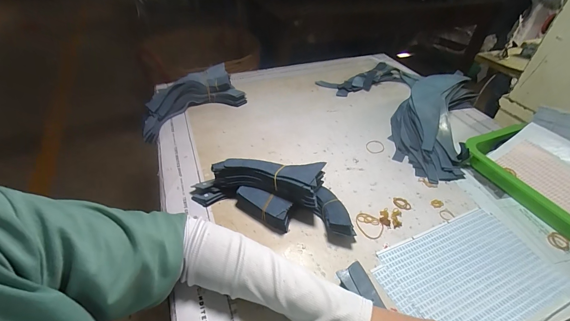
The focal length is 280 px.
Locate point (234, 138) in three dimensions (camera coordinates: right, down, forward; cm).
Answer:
(-10.4, -4.7, 58.9)

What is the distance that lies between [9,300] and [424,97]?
68.2 cm

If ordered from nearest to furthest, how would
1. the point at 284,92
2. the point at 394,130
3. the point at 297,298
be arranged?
1. the point at 297,298
2. the point at 394,130
3. the point at 284,92

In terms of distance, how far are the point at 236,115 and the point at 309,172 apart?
312 mm

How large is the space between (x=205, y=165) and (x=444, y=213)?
1.345 ft

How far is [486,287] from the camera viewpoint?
0.362 meters

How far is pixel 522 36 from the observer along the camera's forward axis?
1.071 meters

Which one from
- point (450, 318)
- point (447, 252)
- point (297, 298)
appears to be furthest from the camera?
point (447, 252)

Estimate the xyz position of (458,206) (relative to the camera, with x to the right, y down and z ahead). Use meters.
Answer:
(0.282, 0.075, 0.461)

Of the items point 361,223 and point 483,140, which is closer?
point 361,223

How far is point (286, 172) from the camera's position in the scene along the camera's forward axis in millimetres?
421

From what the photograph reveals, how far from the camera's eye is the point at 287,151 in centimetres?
55.7

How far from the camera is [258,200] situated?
16.91 inches

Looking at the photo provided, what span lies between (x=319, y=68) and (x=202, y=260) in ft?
2.330

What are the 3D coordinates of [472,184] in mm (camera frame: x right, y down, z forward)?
(330, 42, 497)

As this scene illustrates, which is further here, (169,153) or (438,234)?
(169,153)

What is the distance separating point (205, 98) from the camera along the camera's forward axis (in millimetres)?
667

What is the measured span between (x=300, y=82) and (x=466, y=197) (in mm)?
498

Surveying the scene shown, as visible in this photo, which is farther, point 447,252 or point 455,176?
point 455,176

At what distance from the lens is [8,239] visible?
18.3 centimetres

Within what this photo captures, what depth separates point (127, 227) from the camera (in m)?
0.273

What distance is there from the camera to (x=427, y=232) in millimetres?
424

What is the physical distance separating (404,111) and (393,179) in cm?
20.6
